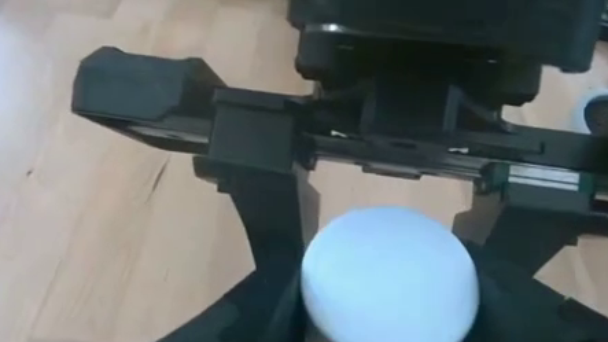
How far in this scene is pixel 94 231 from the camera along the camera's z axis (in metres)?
0.30

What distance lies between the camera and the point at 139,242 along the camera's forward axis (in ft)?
0.98

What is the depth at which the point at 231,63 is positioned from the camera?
42.3cm

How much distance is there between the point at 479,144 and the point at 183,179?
0.844 ft

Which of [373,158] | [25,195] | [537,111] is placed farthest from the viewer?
[537,111]

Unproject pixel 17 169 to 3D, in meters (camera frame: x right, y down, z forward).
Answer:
(-0.202, 0.000, 0.325)

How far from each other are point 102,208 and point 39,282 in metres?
0.06

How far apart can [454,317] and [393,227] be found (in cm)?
2.3

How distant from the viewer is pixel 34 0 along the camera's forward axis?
0.45m

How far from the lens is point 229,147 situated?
0.12m

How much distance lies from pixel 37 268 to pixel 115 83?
0.21 metres

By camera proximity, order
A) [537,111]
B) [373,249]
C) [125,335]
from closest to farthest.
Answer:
[373,249], [125,335], [537,111]

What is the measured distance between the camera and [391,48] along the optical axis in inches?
4.53

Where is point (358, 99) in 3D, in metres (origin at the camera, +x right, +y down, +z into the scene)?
(0.015, -0.019, 0.119)

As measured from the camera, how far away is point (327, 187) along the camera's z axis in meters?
0.34

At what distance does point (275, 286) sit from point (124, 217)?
257 mm

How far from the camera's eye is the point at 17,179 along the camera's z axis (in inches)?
12.59

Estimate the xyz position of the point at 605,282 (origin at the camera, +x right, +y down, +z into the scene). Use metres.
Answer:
(0.231, 0.085, 0.319)

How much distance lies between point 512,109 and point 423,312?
401 mm

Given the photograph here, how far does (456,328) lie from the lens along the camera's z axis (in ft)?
0.26

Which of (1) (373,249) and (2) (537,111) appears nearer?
(1) (373,249)

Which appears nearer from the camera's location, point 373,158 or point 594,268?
point 373,158

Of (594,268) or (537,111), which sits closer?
(594,268)
